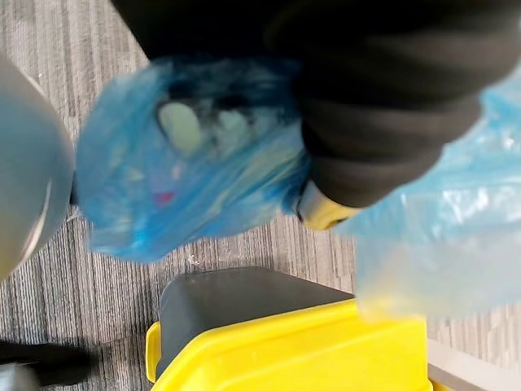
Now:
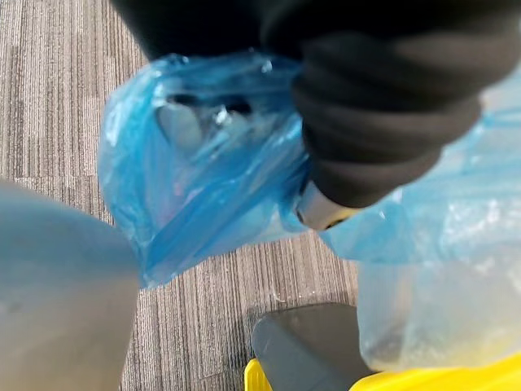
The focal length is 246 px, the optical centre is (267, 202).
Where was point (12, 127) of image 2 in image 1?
out of view
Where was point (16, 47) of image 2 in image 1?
out of view
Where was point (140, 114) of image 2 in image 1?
moved
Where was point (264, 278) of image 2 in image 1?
hidden
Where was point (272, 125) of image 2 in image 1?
moved
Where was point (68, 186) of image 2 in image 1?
out of view
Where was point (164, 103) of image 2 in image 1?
moved
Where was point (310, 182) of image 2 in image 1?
on the gripper
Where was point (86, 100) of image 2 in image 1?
out of view
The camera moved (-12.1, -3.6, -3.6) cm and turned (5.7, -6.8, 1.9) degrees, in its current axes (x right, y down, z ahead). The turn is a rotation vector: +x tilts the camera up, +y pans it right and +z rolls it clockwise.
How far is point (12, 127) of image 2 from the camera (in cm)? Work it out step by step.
Match in image 1: out of view, so can't triangulate
Estimated depth ≈ 45.5 cm
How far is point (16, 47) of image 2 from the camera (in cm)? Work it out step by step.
Match in image 1: out of view, so can't triangulate
Estimated depth ≈ 47.4 cm
